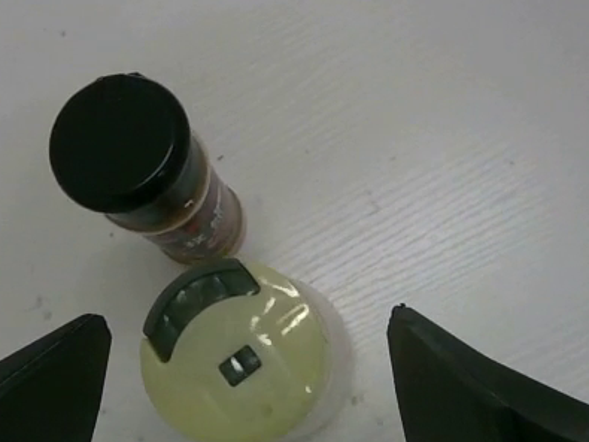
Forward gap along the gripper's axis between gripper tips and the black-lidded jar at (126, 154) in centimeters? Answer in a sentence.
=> Depth-wise, along the approach, the black-lidded jar at (126, 154) lies in front of the fingers by 4.1 centimetres.
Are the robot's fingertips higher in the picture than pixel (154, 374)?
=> Yep.
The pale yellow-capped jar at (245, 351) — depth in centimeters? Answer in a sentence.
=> Measured from the camera, the pale yellow-capped jar at (245, 351) is 14.3 centimetres away.
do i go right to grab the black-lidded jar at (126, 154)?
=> nope
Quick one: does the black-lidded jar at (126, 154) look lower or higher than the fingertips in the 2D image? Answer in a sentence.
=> In the 2D image, the black-lidded jar at (126, 154) appears higher than the fingertips.
